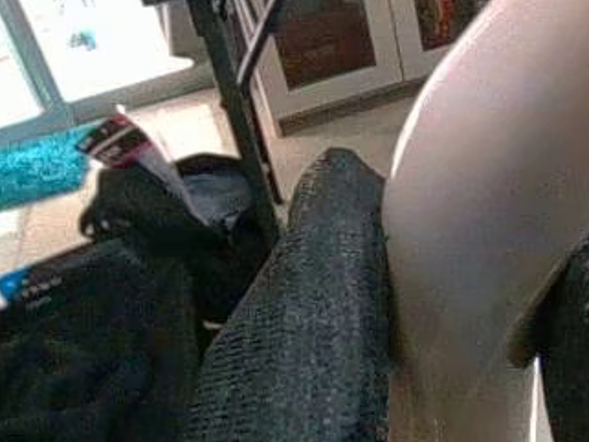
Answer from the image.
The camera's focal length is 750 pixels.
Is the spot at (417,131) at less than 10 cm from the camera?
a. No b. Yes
b.
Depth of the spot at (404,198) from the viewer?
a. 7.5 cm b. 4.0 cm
a.
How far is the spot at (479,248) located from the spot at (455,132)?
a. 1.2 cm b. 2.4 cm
a.
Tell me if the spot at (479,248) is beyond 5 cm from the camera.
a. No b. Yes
b.
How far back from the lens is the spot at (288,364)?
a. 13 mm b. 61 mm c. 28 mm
b.
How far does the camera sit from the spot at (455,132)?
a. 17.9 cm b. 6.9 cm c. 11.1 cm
b.
